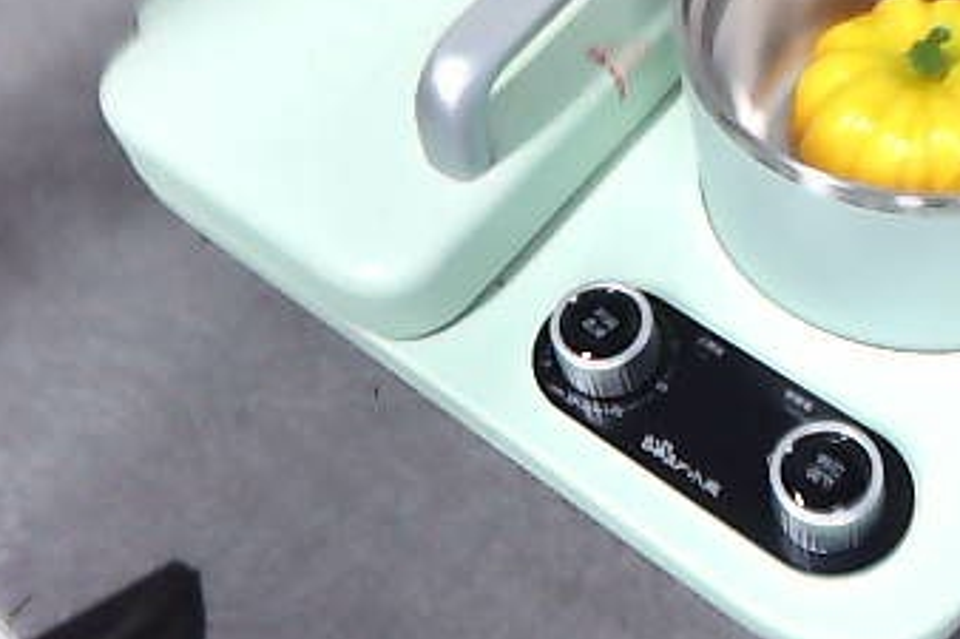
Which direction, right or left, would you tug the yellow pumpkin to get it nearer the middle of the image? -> left
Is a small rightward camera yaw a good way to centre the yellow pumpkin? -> yes
